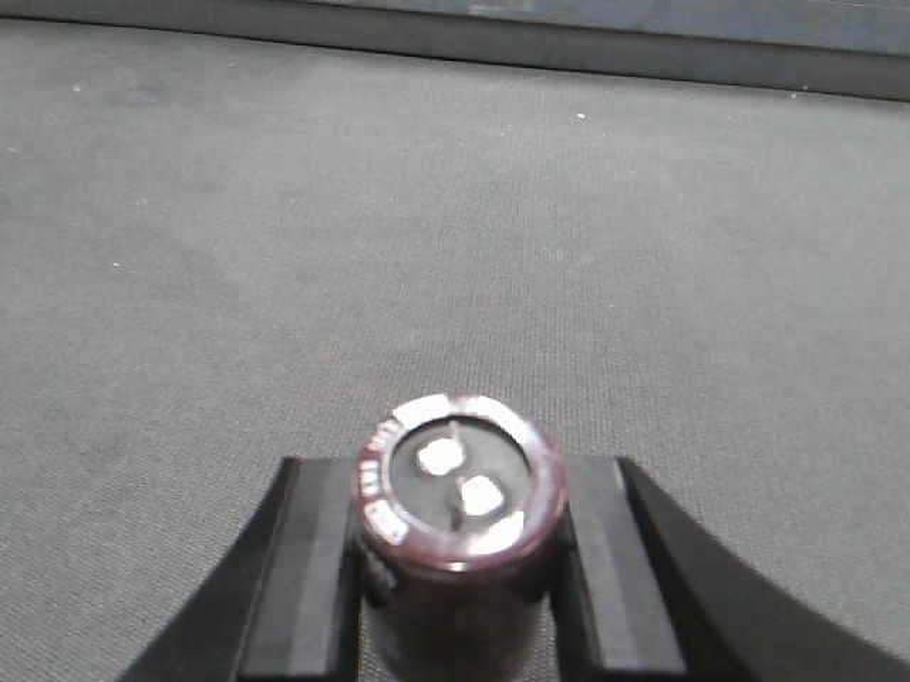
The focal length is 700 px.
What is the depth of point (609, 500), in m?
0.099
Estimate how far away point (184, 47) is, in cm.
65.2
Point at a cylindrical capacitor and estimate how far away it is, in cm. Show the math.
Location: (459, 483)
Opposite edges: (360, 538), (555, 538)
Apparent size = 555 - 360 = 195 px
Physical size ≈ 2.5 cm
Depth = focal length × physical size / apparent size = 700 × 2.5 / 195 = 9.0 cm
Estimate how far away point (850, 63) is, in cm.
67.1
